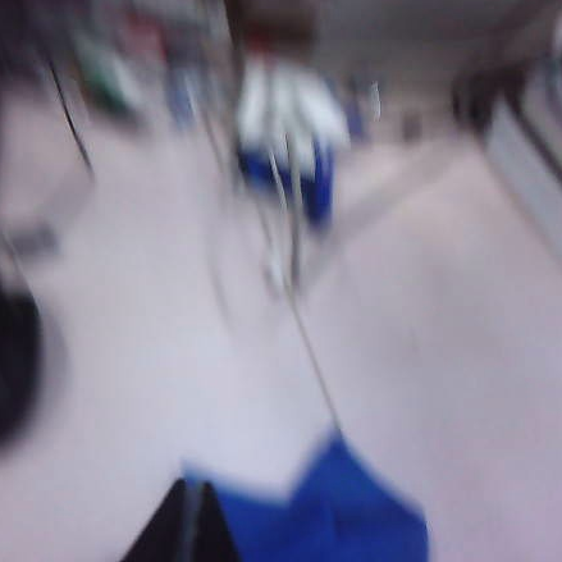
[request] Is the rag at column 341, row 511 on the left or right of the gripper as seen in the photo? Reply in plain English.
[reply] In this image, the rag at column 341, row 511 sits on the gripper's right.
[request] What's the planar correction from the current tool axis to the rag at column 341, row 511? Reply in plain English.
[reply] To line the gripper up with the rag at column 341, row 511 in its own frame, it should move 6.5 centimetres right and 23.8 centimetres down.
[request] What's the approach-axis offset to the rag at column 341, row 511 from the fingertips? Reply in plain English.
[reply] For the fingertips to be even with the rag at column 341, row 511, the arm must advance 17.9 centimetres.
